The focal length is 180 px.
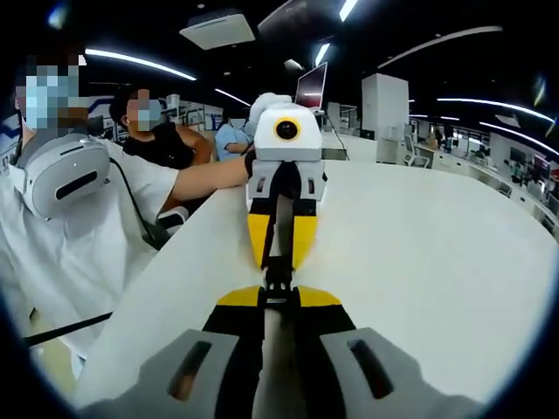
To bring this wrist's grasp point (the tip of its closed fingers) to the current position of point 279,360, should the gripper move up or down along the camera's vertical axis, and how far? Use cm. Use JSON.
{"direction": "down", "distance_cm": 3.8}

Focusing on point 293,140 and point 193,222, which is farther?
point 193,222

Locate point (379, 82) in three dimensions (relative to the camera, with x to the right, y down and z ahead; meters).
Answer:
(2.711, -3.418, 3.563)

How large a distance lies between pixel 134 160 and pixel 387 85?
5631 millimetres

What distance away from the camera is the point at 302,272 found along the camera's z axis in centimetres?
15.7

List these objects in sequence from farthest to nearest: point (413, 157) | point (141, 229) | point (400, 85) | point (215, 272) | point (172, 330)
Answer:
point (400, 85) > point (413, 157) > point (141, 229) > point (215, 272) > point (172, 330)

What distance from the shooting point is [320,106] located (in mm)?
680

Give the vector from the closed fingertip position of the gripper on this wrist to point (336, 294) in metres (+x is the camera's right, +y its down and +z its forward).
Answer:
(0.035, 0.015, 0.006)

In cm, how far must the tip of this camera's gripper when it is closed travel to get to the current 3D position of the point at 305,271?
3.3

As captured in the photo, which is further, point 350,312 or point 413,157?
point 413,157

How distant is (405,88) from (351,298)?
19.328ft

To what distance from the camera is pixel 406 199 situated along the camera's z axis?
0.301 m

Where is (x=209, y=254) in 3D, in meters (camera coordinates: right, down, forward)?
(-0.072, 0.047, 0.177)

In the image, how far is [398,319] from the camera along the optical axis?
101 mm

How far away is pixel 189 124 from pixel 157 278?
20.919ft

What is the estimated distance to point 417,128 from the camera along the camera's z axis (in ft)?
13.265

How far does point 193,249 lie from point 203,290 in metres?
0.062

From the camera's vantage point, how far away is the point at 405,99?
3.549 metres

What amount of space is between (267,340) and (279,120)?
184 mm

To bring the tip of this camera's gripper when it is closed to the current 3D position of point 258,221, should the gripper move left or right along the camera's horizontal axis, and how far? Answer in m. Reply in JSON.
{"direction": "left", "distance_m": 0.031}

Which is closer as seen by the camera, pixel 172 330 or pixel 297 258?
pixel 172 330

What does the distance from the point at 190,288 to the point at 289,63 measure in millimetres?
1668

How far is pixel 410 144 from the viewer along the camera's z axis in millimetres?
2691

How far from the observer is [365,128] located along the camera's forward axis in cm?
471.1

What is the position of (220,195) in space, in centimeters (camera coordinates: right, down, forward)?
(-10.6, -2.5, 32.3)

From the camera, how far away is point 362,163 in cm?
59.2

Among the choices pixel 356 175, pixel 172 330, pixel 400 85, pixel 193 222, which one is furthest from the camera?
pixel 400 85
